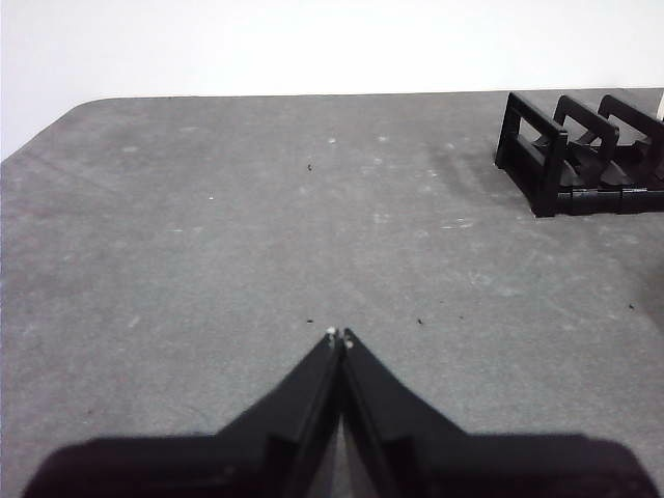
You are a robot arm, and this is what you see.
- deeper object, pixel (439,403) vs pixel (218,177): Pixel (218,177)
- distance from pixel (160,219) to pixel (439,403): 29.4cm
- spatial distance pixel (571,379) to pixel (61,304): 33.1cm
